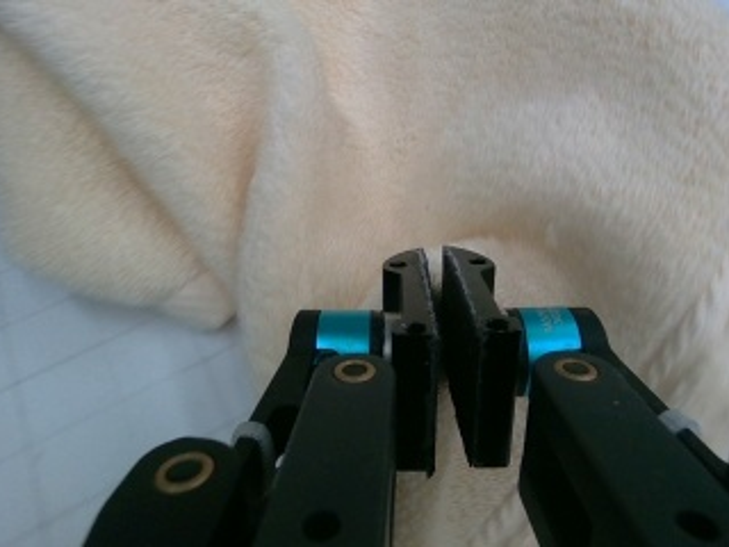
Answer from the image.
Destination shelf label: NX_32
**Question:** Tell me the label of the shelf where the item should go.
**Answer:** The item should go to the shelf labelled NX_32.

**Question:** How far off is the towel located at (x=413, y=137) from point (x=199, y=354)? [centimeters]
**Answer:** about 8.8 centimetres

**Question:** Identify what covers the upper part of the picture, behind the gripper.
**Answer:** It is a cream-coloured, fuzzy piece of fabric that looks like a towel or blanket.

**Question:** What's the camera's distance to the towel located at (x=413, y=137)? [centimeters]
**Answer:** about 14.9 centimetres

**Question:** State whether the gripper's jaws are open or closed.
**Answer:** The gripper is nearly closed, with only a narrow gap between its jaws.

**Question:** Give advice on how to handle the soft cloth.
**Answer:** Pinch a raised fold of the cloth and lift it slowly so the fabric doesn't snag.

